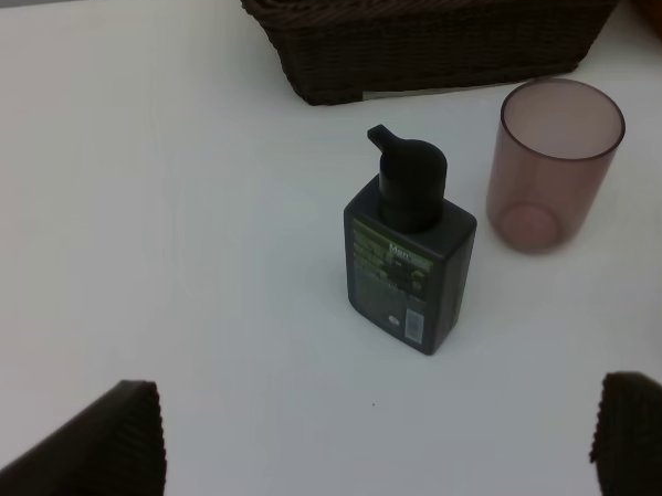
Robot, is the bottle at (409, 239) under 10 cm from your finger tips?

Nope

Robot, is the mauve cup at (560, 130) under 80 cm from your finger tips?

Yep

